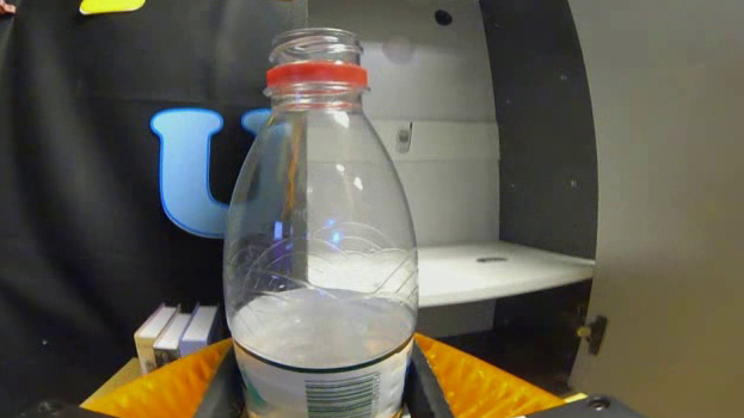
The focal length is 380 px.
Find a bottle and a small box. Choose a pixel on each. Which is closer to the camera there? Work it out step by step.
Bottle: pixel (320, 257), depth ≈ 9.7 cm
Small box: pixel (146, 337), depth ≈ 40.7 cm
Comparison: 9.7 < 40.7
Closer: bottle
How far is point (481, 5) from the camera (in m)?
0.69
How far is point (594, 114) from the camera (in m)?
0.38
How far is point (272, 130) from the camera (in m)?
0.11
